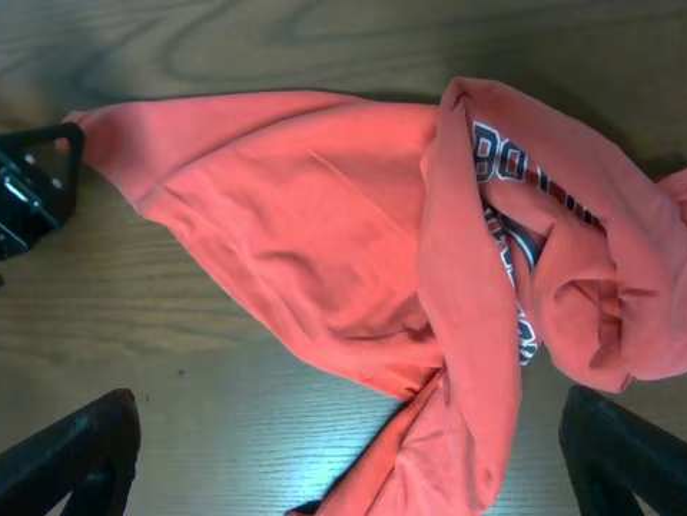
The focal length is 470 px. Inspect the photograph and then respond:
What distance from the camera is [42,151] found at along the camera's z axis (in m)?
0.311

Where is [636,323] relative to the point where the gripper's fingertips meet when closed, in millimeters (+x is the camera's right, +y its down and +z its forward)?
(160, 1, 157)

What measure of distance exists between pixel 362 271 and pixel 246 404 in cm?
14.0

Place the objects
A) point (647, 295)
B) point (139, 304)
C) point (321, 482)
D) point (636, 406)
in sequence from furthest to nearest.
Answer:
1. point (139, 304)
2. point (321, 482)
3. point (636, 406)
4. point (647, 295)

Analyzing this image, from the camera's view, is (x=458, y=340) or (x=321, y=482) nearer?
(x=458, y=340)

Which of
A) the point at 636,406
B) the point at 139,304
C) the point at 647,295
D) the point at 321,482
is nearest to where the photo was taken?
the point at 647,295

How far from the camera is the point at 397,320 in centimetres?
34.2

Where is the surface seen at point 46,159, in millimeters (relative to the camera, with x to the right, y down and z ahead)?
(-199, -66, 311)

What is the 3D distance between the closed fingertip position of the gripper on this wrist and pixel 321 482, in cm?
28.8

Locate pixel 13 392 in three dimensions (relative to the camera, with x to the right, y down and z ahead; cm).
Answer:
(-29.6, 12.0, 41.6)

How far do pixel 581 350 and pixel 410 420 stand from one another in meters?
0.124

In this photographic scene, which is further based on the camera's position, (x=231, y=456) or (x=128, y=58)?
(x=128, y=58)

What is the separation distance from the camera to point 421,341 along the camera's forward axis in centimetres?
33.0

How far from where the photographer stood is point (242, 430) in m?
0.365

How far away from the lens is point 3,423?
1.368ft

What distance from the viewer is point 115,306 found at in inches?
15.59

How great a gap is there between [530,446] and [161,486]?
11.43 inches

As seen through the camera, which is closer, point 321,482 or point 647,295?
point 647,295

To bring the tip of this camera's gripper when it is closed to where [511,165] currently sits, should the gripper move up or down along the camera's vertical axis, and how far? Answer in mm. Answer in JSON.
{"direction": "up", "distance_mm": 90}

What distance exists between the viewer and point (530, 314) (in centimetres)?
28.0

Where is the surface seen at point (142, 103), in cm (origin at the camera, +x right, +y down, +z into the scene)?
(-17.2, -13.2, 39.6)

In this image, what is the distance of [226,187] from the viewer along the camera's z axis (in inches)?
14.81

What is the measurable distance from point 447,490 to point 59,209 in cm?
31.5

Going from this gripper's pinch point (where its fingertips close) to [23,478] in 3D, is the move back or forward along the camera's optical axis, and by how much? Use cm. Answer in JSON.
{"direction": "back", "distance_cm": 3.2}

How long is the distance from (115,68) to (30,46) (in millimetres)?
96

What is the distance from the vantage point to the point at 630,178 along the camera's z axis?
260 mm

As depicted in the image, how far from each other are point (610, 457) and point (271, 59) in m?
0.370
